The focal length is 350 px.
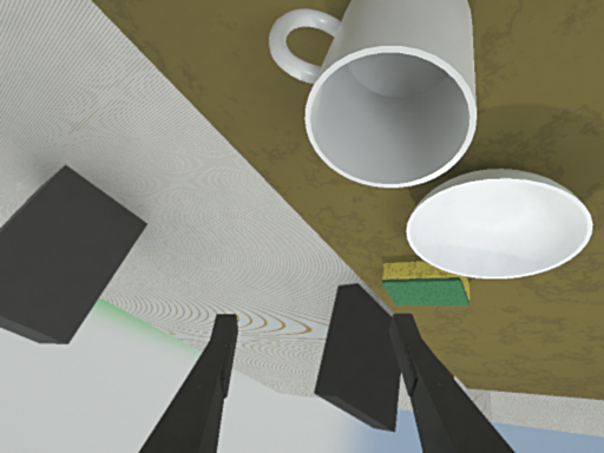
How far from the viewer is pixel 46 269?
1858mm

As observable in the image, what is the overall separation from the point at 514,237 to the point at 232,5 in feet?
1.13

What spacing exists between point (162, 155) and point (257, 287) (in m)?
1.33

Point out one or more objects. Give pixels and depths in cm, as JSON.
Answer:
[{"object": "bowl", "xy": [499, 224], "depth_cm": 36.5}, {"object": "mug", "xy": [388, 93], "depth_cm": 28.3}, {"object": "sponge", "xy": [424, 284], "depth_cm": 44.2}]

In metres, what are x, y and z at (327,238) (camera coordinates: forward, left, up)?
(0.476, -0.035, -0.017)

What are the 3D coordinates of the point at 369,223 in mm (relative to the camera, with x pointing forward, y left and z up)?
(426, -83, 4)

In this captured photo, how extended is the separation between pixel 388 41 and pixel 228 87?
0.661ft

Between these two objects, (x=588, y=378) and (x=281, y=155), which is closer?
(x=281, y=155)

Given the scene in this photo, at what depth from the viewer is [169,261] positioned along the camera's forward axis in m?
2.76

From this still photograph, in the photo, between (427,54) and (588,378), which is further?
(588,378)

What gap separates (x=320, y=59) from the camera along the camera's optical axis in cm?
27.9

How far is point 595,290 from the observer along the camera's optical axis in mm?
416

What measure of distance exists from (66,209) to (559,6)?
2327 millimetres

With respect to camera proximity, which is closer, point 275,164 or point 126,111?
point 275,164

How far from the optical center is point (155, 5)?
0.28 metres

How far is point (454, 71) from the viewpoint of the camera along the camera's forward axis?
6.26 inches

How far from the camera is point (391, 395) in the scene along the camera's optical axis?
7.437 ft

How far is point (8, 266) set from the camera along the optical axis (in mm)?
1740
